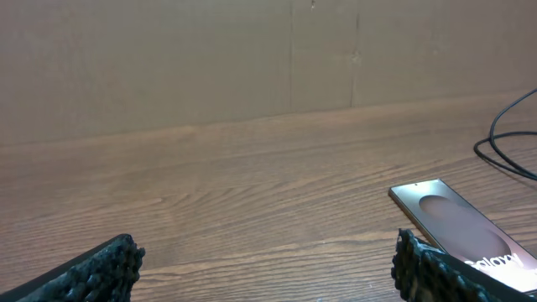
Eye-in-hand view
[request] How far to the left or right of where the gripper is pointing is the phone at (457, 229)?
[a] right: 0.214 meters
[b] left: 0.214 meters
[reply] a
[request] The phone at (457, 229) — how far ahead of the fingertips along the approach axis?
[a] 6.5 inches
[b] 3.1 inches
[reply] a
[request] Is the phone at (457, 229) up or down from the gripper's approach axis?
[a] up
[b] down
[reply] b
